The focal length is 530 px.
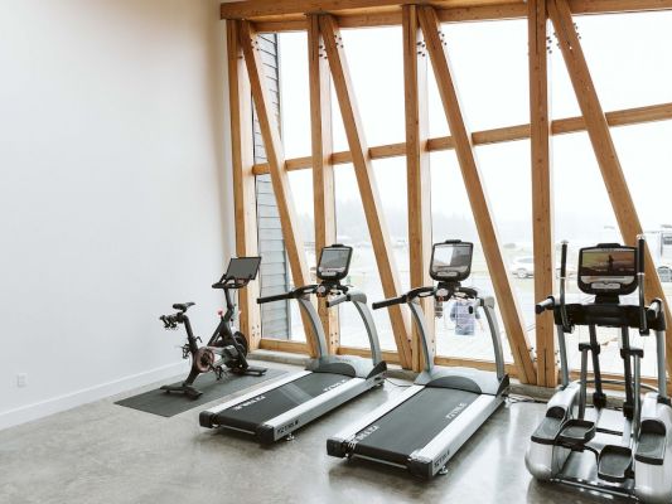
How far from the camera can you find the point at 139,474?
12.2 ft

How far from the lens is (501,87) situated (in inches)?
208

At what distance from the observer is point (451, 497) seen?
3.26 meters

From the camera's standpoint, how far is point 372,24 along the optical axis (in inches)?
234

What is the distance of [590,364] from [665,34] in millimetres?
3045

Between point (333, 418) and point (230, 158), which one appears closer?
point (333, 418)

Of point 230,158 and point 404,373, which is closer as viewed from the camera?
point 404,373

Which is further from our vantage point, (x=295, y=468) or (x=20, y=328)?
(x=20, y=328)

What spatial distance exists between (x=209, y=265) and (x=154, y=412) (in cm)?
226

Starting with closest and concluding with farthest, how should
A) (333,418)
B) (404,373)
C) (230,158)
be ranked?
(333,418) < (404,373) < (230,158)

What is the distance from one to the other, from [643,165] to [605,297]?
175 cm

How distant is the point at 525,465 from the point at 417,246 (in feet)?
8.58

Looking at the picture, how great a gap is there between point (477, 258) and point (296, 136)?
2852mm

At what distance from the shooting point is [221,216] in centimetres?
696

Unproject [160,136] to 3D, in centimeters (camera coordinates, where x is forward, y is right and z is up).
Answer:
(612, -203, 134)

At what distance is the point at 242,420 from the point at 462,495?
1.83 meters

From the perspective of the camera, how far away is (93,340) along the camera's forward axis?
538cm

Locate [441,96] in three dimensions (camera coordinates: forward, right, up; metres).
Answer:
(5.33, 1.07, 1.57)

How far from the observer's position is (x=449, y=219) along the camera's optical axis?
5772mm

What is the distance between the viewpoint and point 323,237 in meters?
6.36

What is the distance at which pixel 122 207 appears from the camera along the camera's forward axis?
5686 millimetres

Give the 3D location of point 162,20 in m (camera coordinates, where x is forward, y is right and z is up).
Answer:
(6.19, -2.04, 2.71)

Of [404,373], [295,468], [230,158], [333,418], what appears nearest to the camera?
[295,468]
